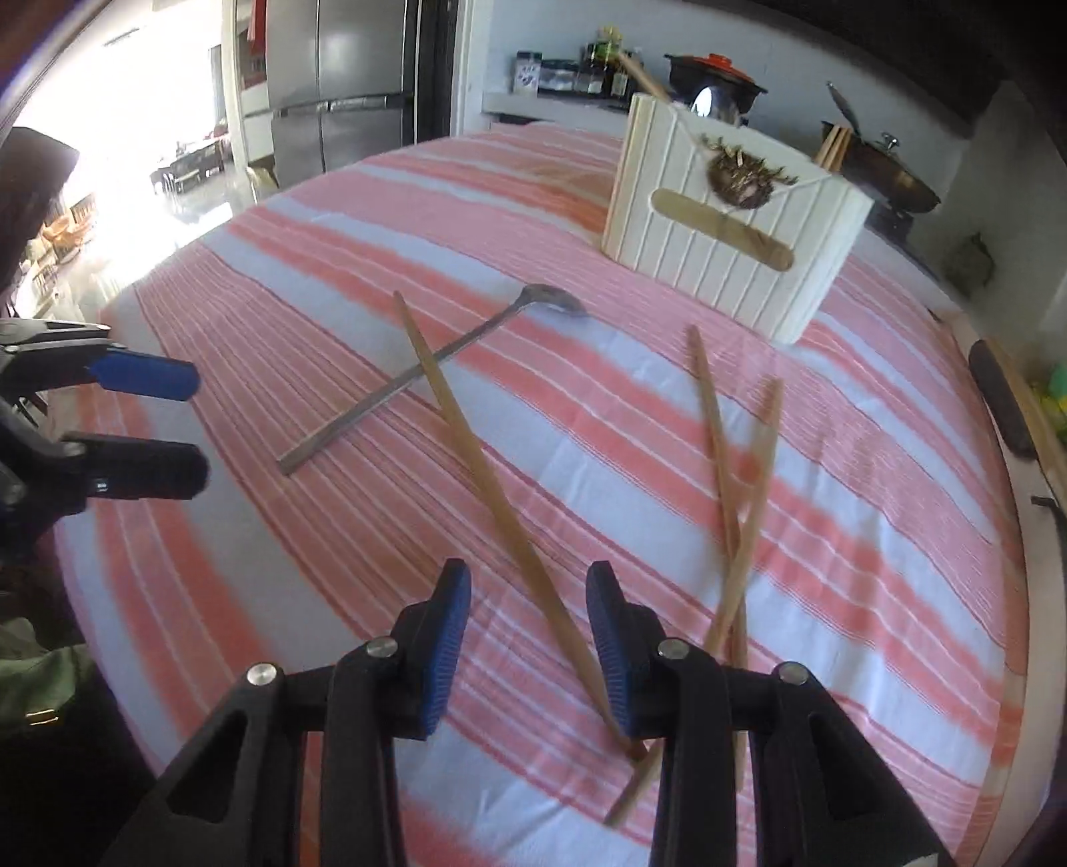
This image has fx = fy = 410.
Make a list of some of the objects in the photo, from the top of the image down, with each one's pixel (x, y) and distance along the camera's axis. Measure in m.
- metal spoon: [557, 298]; 0.226 m
- striped tablecloth: [532, 496]; 0.153 m
- wooden chopstick: [538, 581]; 0.134 m

